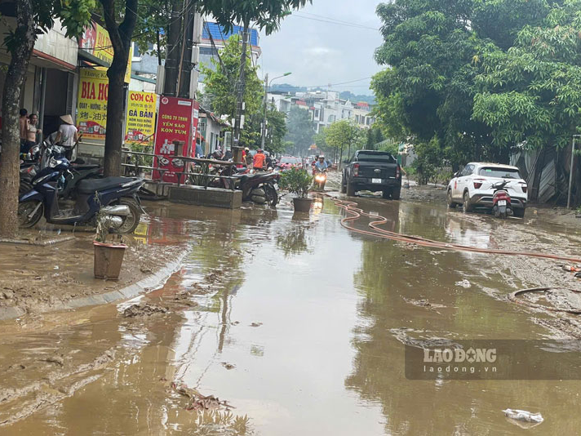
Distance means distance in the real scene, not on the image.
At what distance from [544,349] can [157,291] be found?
13.5ft

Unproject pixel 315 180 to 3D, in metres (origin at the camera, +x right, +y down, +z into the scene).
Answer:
(1.14, -1.75, 31.93)

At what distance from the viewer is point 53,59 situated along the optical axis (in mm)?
17464

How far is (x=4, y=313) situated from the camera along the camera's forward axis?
6170 mm

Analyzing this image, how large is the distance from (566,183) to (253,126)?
43179 mm

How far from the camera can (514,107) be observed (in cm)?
2657

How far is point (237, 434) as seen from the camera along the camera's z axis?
394 centimetres

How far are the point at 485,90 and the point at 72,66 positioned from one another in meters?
16.6

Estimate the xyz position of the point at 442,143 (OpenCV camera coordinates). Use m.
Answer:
(7.99, -3.92, 36.38)

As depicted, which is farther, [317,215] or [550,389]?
[317,215]

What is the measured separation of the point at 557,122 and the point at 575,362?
913 inches

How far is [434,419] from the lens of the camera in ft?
14.5

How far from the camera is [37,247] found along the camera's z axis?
9.34 m

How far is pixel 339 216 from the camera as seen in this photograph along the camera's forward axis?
18.9 meters

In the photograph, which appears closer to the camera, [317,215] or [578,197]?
[317,215]

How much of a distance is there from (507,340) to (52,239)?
260 inches

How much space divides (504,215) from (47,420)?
63.3 feet

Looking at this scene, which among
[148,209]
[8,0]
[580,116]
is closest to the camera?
[8,0]

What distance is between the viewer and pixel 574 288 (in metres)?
9.34

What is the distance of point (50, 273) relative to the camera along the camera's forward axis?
25.5 feet

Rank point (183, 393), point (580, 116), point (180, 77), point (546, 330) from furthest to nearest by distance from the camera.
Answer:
point (580, 116) → point (180, 77) → point (546, 330) → point (183, 393)

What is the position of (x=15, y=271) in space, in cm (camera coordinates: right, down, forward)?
(-303, 59, 767)

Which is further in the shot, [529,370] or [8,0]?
[8,0]
